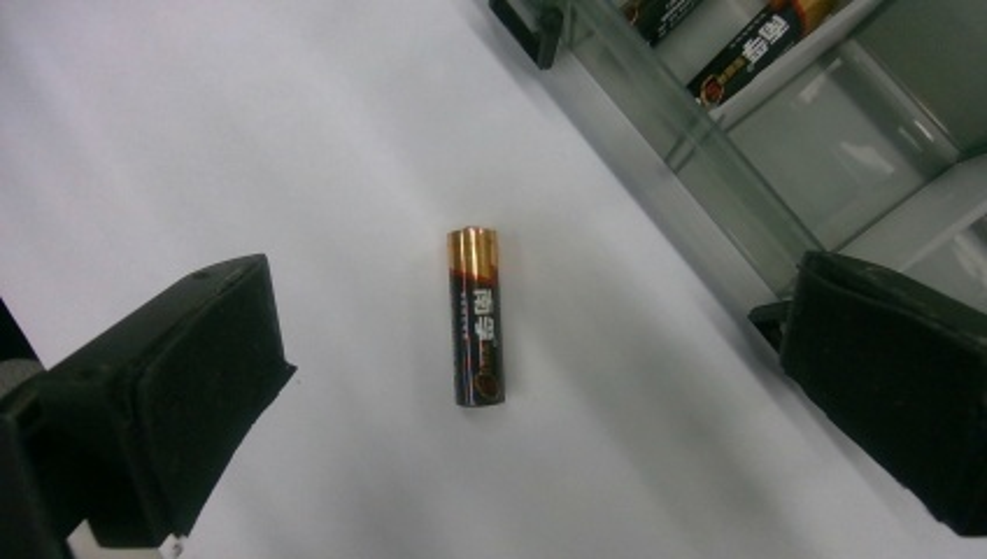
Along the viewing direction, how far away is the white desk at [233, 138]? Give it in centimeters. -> 16.4 centimeters.
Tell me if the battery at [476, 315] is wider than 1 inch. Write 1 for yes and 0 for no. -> 0
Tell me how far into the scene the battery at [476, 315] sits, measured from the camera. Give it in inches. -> 5.5 inches.
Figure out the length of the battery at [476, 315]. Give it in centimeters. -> 5.0 centimeters.
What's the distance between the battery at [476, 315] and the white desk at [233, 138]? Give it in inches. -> 4.0 inches.
